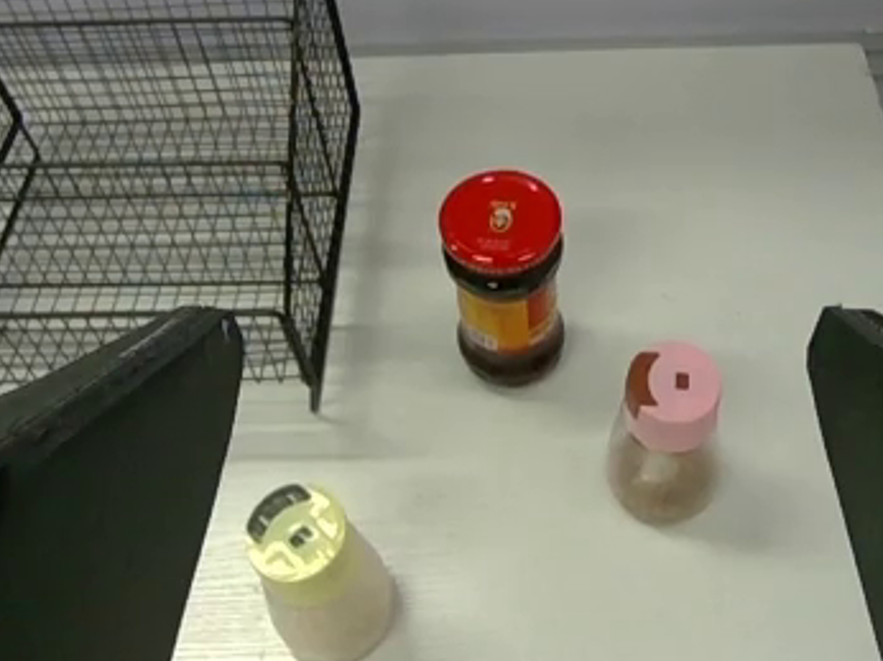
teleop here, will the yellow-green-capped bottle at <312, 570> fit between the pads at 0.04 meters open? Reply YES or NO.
NO.
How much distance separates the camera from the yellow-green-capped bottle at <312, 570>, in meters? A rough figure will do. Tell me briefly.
Its depth is about 0.44 meters.
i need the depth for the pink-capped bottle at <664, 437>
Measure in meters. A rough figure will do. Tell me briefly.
Around 0.50 meters.
